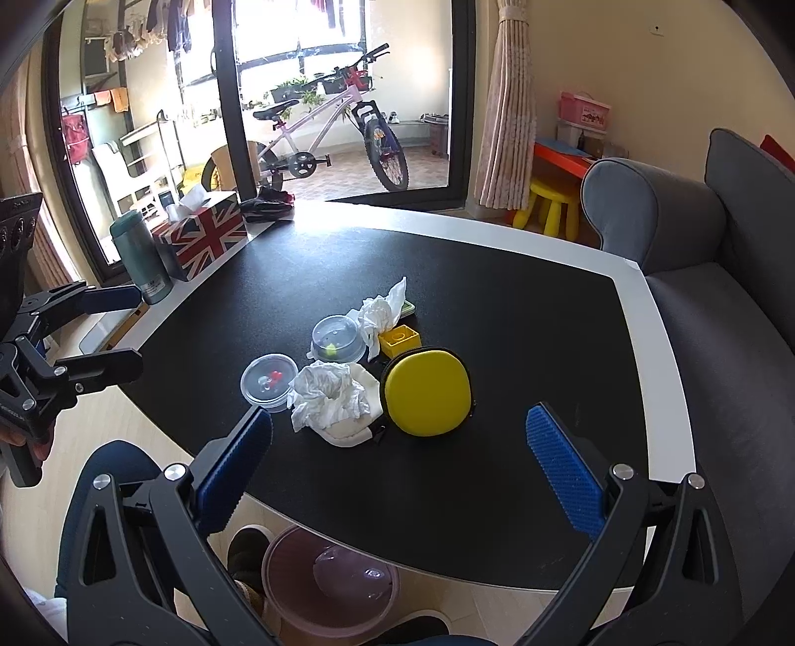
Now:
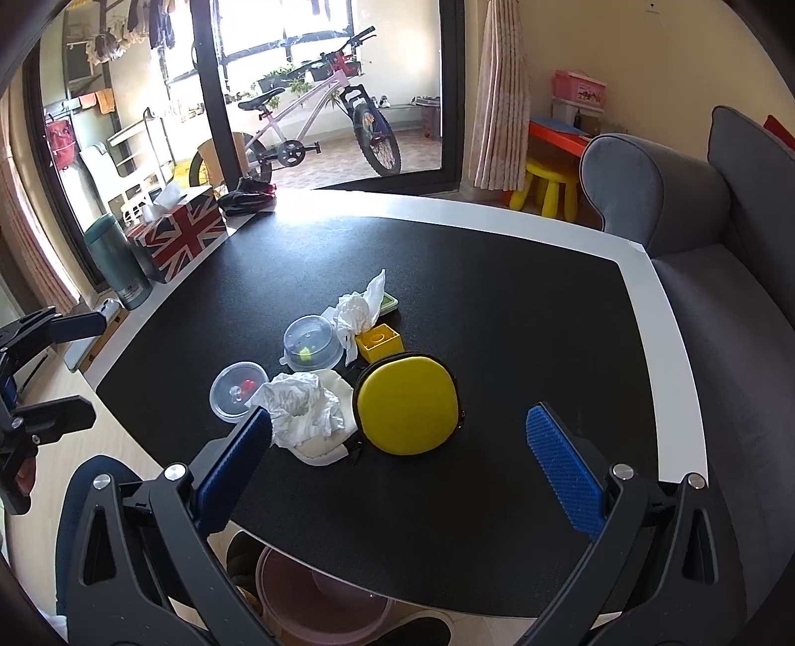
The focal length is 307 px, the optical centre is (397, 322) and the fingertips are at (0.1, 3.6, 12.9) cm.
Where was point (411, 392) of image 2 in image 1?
[432, 380]
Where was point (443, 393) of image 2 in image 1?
[459, 383]
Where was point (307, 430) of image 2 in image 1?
[336, 414]
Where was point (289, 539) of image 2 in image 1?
[313, 515]
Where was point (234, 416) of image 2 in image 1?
[265, 402]
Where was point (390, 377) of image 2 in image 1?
[414, 367]
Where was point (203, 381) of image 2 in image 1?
[230, 372]
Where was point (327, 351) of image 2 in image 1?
[351, 347]
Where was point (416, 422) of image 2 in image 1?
[435, 407]
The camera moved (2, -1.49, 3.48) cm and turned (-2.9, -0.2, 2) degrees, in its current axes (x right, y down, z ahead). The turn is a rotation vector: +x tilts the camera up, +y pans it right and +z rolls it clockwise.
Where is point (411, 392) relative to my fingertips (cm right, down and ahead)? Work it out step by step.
Same point in image 1: (432, 380)
Lens distortion: small
With the camera's turn undone = (432, 380) rotated by (2.9, 0.2, -2) degrees = (435, 363)
Disparity in y = 363 - 392 = -29 px
Pixels from centre = 363 - 322 = 41 px
Depth = (focal length · move down - pixels from centre · move ahead) / disparity = (307 · (-1.49) - 41 · 3.48) / (-29) = (-457.43 - 142.68) / (-29) = -600.11 / (-29) = 20.7 cm
Right of the camera = (x - centre x) · depth / focal length = (411 - 397) · 20.7 / 307 = 0.9 cm
Down from the camera = (y - centre y) · depth / focal length = (392 - 322) · 20.7 / 307 = 4.7 cm
Offset = (right, down, depth) - fingertips = (0.9, 4.7, 20.7) - (0.1, 3.6, 12.9) = (0.8, 1.1, 7.8) cm
Between the fingers? no
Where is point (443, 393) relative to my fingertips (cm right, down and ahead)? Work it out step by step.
Same point in image 1: (459, 383)
Lens distortion: small
With the camera's turn undone = (459, 383) rotated by (2.9, 0.2, -2) degrees = (461, 365)
Disparity in y = 365 - 393 = -28 px
Pixels from centre = 365 - 322 = 43 px
Depth = (focal length · move down - pixels from centre · move ahead) / disparity = (307 · (-1.49) - 43 · 3.48) / (-28) = (-457.43 - 149.64) / (-28) = -607.07 / (-28) = 21.7 cm
Right of the camera ≈ 3.4 cm
Down from the camera ≈ 5.2 cm
Offset = (right, down, depth) - fingertips = (3.4, 5.2, 21.7) - (0.1, 3.6, 12.9) = (3.3, 1.6, 8.8) cm
Between the fingers? no
